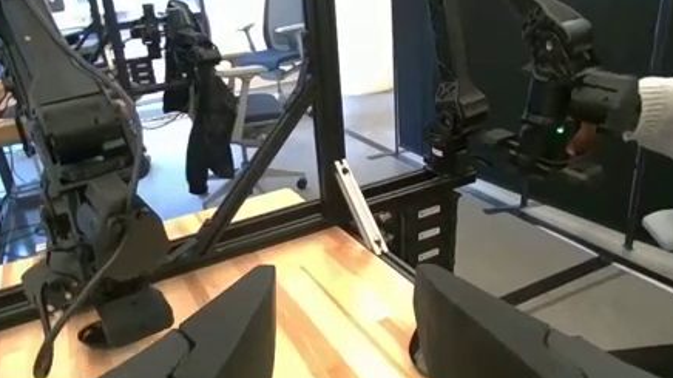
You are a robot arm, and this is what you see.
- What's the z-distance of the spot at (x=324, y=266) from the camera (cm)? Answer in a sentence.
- It's roughly 69.2 cm from the lens.
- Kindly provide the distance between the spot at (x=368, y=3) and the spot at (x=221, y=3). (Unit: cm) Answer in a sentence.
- My estimate is 158.4 cm.
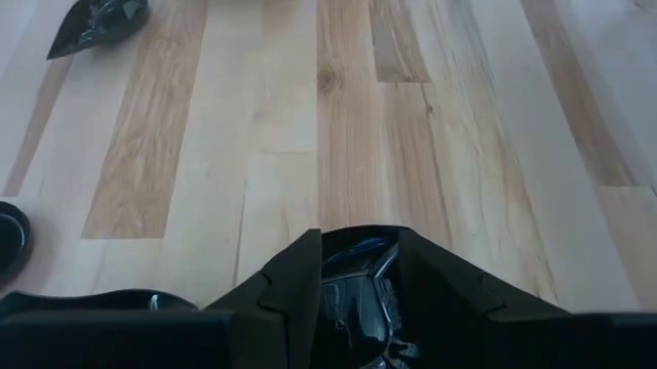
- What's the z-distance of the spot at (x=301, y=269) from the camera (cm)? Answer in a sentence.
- It's roughly 7.6 cm from the lens.
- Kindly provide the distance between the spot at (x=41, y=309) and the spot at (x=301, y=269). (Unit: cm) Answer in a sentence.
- My estimate is 13.5 cm.
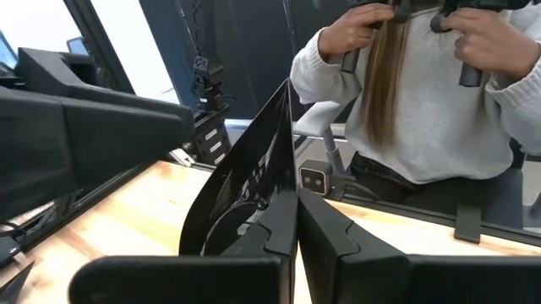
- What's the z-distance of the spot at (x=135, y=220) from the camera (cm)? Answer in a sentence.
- It's roughly 49.4 cm from the lens.
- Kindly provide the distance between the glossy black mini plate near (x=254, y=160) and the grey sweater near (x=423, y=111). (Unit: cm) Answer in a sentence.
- My estimate is 65.4 cm.
